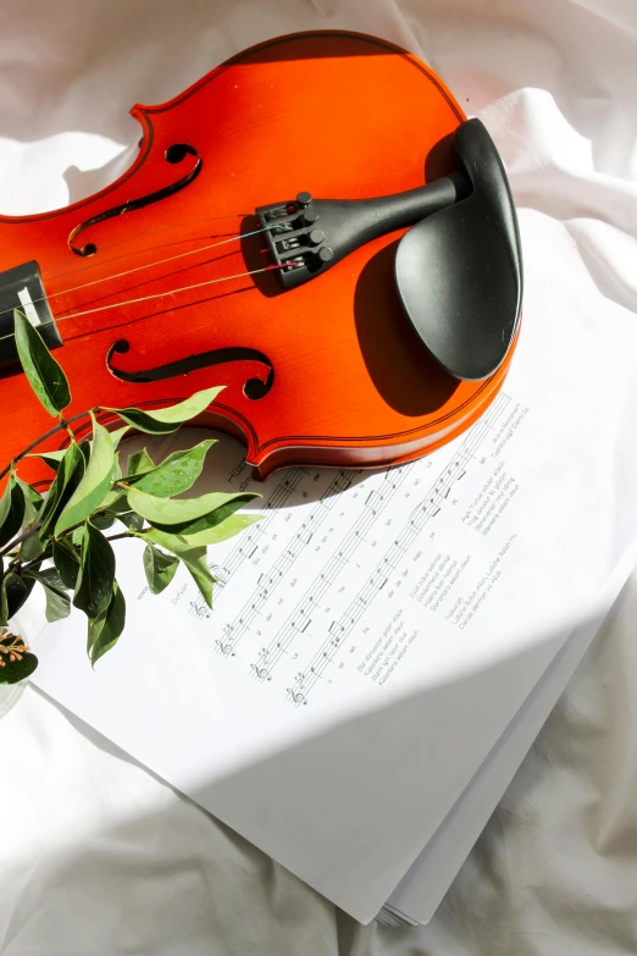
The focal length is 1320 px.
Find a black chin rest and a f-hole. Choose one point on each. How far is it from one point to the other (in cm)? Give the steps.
Black chin rest: at (466, 266), depth ~ 63.6 cm
F-hole: at (195, 364), depth ~ 63.7 cm
Difference in the image plane ~ 13.9 cm
Depth difference = 63.7 - 63.6 = 0.1 cm
Total distance = sqrt(difference in the image plane**2 + depth difference**2) = sqrt(13.9**2 + 0.1**2) = 13.9 cm
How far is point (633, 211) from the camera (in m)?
0.71
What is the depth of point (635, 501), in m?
0.69
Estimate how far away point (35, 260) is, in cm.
63.6
